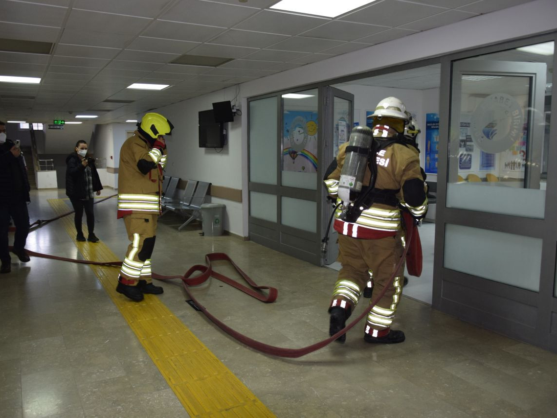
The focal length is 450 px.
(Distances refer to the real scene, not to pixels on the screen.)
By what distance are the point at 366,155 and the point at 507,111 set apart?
1.37 meters

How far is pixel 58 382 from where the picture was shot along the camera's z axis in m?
2.83

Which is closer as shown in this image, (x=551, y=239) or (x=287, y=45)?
(x=551, y=239)

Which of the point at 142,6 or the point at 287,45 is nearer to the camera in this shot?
the point at 142,6

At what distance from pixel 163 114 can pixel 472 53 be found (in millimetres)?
8874

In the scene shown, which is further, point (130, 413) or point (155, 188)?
point (155, 188)

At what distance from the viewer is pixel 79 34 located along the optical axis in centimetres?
414

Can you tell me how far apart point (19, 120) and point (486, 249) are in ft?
51.9

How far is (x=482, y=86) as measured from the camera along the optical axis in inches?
148

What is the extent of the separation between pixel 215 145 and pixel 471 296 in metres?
5.41

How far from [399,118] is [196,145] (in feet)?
22.1

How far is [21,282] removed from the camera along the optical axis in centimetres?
499

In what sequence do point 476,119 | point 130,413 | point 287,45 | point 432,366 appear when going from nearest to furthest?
1. point 130,413
2. point 432,366
3. point 476,119
4. point 287,45

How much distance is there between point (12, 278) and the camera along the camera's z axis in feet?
16.8

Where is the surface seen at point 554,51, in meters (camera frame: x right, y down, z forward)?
(1.95, -1.11, 3.17)

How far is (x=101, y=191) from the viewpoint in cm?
1615

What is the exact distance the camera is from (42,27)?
3.93m

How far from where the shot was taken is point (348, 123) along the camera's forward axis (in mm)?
6173

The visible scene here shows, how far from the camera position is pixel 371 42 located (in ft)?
14.9

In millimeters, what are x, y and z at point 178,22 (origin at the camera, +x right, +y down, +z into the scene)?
(-863, -1612, 3845)

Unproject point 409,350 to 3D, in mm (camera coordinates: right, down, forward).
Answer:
(980, 1056, 3351)

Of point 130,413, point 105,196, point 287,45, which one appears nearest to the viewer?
point 130,413

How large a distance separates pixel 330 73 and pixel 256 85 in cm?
194
